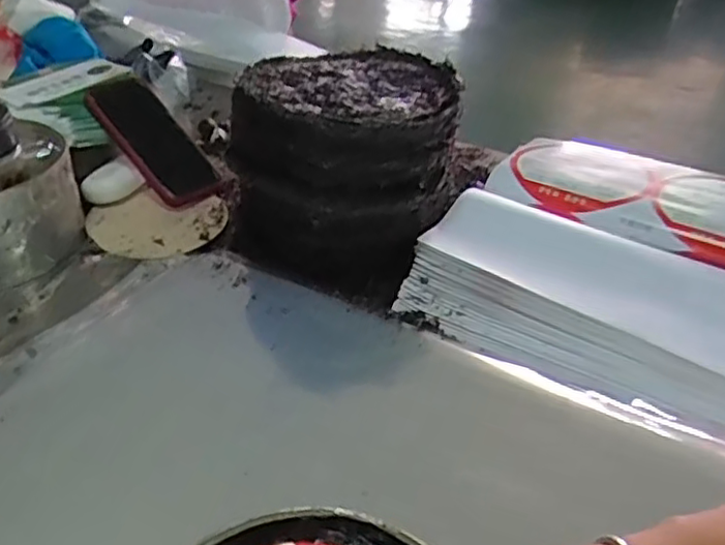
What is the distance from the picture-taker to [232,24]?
1.418 metres

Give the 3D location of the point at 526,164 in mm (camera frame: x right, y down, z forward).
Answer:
(181, -118, 755)

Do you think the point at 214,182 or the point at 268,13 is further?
the point at 268,13

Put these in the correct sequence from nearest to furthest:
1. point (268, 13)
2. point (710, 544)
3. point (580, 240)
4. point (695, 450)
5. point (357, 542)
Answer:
point (710, 544) < point (357, 542) < point (695, 450) < point (580, 240) < point (268, 13)

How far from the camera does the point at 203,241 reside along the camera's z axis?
0.703 metres

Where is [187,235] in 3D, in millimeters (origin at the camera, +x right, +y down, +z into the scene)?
(-181, -39, 713)

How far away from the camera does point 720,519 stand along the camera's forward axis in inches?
12.95

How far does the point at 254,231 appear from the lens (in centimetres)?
67.4

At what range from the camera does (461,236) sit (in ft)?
2.107

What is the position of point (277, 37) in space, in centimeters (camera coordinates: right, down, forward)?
(-16.9, -46.7, 137.1)

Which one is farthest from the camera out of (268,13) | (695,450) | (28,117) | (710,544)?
(268,13)

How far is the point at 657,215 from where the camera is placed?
2.191 feet

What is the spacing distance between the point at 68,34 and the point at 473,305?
73.4 centimetres

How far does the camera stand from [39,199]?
0.645 m

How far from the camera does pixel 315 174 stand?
57.7 cm

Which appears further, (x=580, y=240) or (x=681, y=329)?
(x=580, y=240)

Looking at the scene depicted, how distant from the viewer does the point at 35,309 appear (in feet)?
2.024

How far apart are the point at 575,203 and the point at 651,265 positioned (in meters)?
0.106

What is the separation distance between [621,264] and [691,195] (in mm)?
138

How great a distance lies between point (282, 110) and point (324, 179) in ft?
0.232

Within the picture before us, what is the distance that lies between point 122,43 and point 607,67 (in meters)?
1.604

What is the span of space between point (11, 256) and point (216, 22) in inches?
37.05

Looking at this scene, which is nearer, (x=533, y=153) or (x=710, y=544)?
(x=710, y=544)
